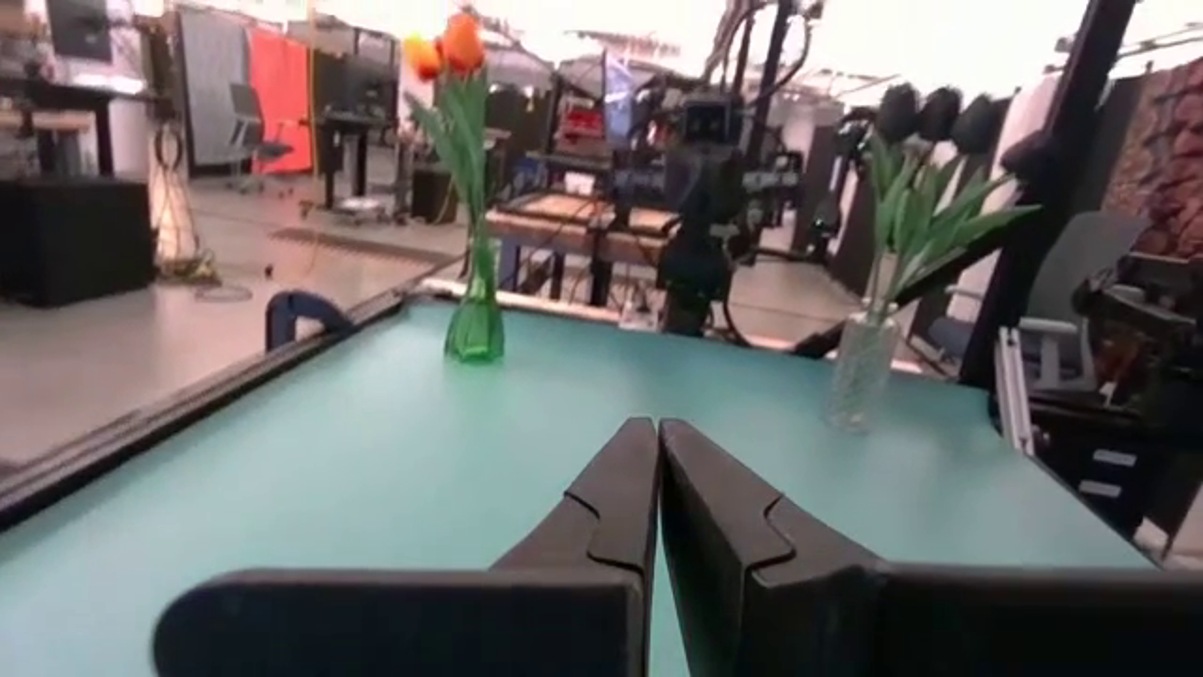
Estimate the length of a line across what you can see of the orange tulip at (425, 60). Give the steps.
Physical size ~ 4.2 cm
Opposite edges: (409, 39), (437, 76)
Size in the image = sqrt((437 - 409)**2 + (76 - 39)**2) = 46 px
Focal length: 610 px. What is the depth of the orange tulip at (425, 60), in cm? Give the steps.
Distance = focal length * physical size / size in the image = 610 * 4.2 / 46 = 55.7 cm
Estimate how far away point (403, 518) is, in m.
0.384
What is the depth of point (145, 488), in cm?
37.4
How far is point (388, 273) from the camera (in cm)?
428.6
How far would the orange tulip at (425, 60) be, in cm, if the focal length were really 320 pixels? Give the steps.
Distance = focal length * physical size / size in the image = 320 * 4.2 / 46 = 29.2 cm
